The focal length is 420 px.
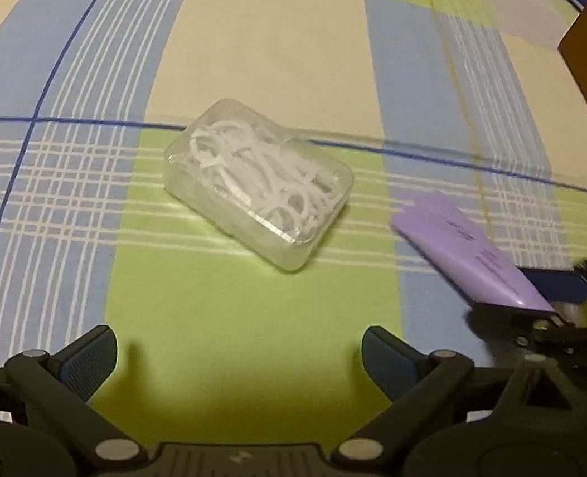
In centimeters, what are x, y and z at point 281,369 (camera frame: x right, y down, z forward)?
(-0.5, 6.0, 18.4)

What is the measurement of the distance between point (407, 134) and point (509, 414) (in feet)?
0.70

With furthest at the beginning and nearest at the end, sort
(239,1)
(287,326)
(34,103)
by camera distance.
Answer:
(239,1) → (34,103) → (287,326)

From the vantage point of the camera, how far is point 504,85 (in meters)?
0.30

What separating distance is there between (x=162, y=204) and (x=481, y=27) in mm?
335

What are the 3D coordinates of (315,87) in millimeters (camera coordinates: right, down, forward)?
(16, -96, 255)

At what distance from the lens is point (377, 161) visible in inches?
9.51

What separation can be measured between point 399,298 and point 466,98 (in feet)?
0.56

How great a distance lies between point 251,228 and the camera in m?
0.19

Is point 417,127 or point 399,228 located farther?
point 417,127

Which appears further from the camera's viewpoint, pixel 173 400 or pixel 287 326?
pixel 287 326

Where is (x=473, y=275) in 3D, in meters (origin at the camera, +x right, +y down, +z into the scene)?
(0.095, 0.020, 0.205)

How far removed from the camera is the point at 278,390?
0.590ft

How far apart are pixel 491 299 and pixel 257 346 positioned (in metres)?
0.12

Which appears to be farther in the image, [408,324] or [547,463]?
[408,324]

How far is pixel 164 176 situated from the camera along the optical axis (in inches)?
7.99

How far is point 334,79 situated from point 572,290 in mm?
204

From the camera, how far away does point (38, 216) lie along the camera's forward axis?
0.19 meters

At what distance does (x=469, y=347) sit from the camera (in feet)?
0.68

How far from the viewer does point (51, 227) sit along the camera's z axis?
0.19 meters

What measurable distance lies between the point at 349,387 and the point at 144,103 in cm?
19.4

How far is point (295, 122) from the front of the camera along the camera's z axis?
24.1cm

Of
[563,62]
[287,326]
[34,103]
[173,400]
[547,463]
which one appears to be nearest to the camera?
[547,463]
